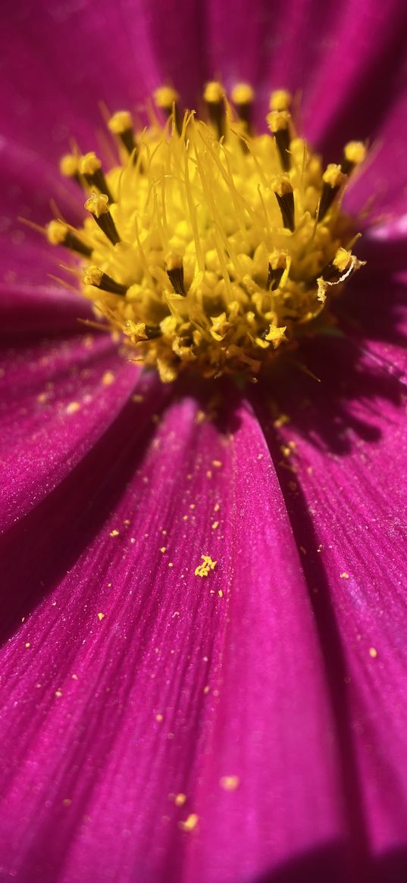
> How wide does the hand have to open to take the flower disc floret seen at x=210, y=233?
0.5 inches
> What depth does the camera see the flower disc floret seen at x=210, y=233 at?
2.1 inches
